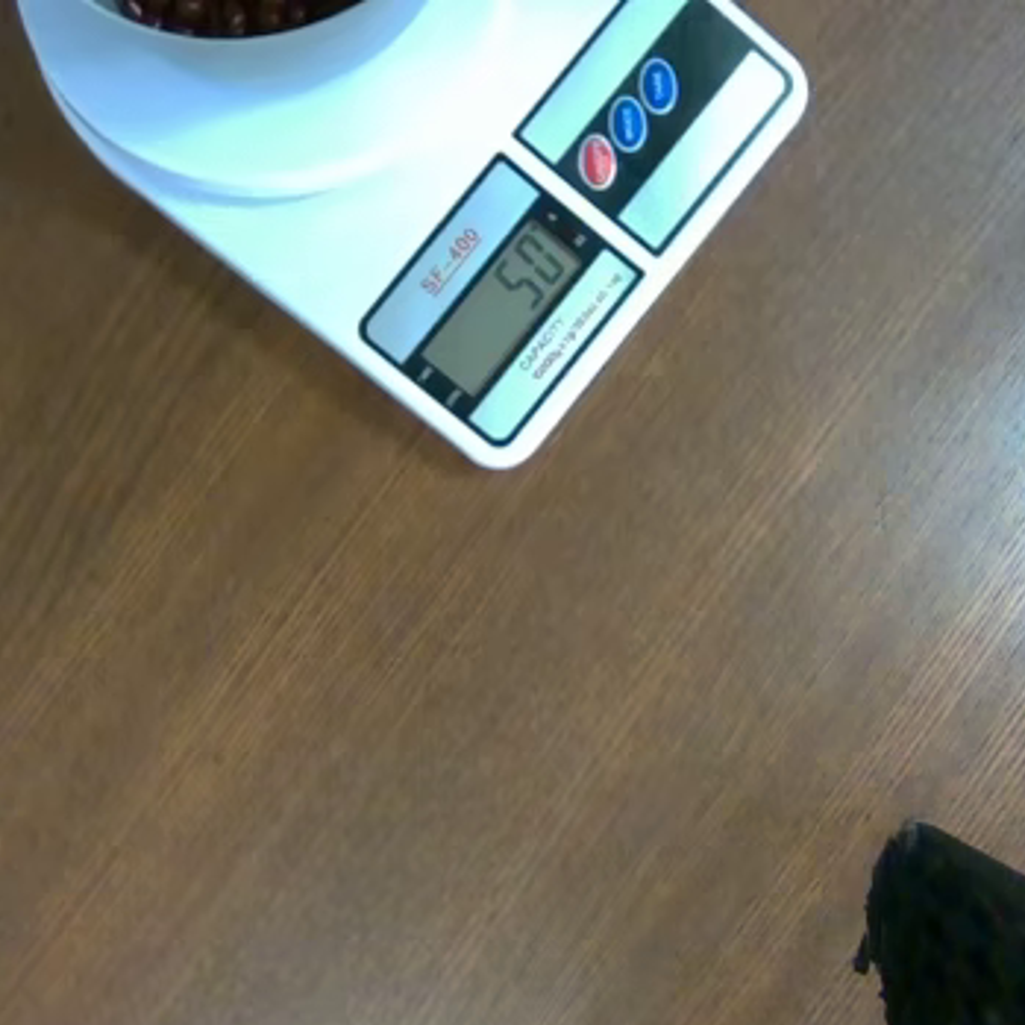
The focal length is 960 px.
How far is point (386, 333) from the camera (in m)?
0.277
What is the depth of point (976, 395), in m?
0.291
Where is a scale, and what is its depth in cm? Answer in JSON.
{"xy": [456, 165], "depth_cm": 27.7}
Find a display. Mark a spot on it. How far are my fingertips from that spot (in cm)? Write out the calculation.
Where the fingertips would meet: pixel (431, 868), depth ≈ 9.5 cm
Display: pixel (535, 268), depth ≈ 27.9 cm
Forward = object depth - fingertip depth = 27.9 - 9.5 = 18.4 cm
Right of the fingertips ≈ 2.9 cm
Down from the fingertips ≈ -11.1 cm
Straight-line distance = sqrt(forward^2 + right^2 + down^2) = sqrt(18.4^2 + 2.9^2 + (-11.1)^2) = 21.7 cm
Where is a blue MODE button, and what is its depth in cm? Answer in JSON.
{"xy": [659, 74], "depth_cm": 28.0}
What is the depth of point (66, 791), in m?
0.296
